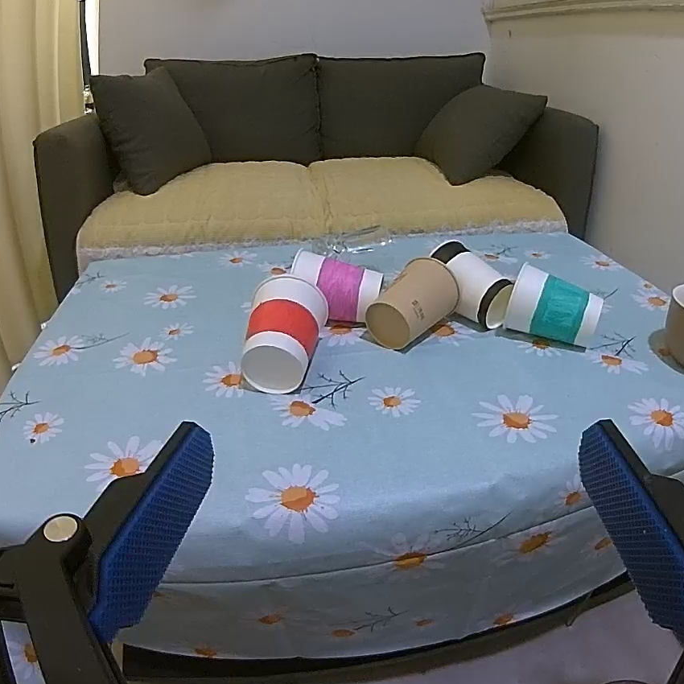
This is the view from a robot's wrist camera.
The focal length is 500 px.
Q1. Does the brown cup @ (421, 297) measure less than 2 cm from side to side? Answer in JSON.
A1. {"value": false}

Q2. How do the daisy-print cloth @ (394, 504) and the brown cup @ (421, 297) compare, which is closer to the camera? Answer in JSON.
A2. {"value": "daisy-print cloth"}

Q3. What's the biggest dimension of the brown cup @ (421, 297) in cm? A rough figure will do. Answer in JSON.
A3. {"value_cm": 10}

